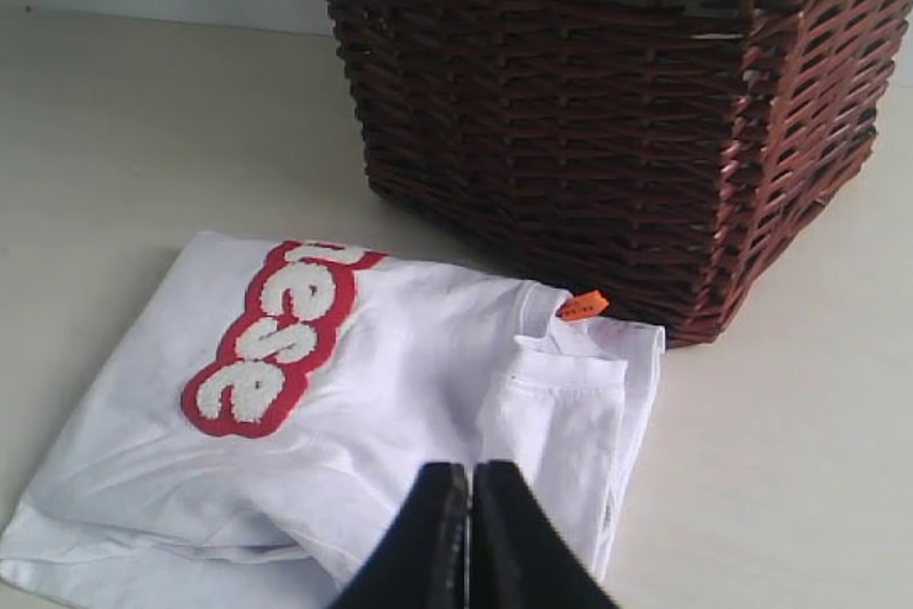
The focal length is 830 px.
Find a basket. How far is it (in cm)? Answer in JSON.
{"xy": [628, 103], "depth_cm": 37.6}
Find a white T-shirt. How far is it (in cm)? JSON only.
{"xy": [250, 441], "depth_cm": 41.2}
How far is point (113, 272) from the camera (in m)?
0.570
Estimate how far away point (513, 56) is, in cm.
39.7
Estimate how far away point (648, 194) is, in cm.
40.9
